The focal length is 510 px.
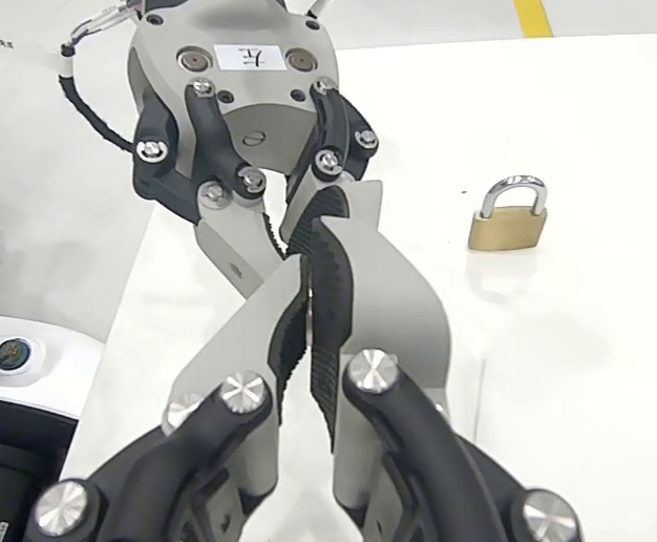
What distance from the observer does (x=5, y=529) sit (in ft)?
2.27

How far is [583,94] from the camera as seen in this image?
0.43 m

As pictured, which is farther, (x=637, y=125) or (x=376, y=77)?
(x=376, y=77)

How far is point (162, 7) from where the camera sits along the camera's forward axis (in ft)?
0.57

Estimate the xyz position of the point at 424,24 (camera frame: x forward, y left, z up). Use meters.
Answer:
(1.938, -0.386, 0.957)

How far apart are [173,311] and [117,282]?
40.74 inches

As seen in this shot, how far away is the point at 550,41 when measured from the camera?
19.08 inches

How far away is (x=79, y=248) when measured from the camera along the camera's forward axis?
4.406 ft

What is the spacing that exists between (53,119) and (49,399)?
1316 mm

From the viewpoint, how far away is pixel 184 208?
0.15 m

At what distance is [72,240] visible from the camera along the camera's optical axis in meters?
1.36

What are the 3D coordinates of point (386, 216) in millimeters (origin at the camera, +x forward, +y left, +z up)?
(374, -46, 41)

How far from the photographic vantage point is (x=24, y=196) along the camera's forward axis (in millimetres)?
1468

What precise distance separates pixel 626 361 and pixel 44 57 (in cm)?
233.3

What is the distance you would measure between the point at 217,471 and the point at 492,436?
227 mm

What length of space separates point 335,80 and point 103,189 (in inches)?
57.98

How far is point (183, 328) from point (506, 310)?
0.675 ft

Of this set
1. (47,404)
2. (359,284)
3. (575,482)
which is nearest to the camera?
(359,284)

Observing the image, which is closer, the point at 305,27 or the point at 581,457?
the point at 305,27

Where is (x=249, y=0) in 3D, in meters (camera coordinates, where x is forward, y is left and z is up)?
(0.171, 0.026, 0.096)

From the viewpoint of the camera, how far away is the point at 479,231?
33.4 centimetres

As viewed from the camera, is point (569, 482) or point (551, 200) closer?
point (569, 482)

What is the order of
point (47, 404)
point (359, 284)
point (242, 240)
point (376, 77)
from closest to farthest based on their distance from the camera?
point (359, 284)
point (242, 240)
point (376, 77)
point (47, 404)
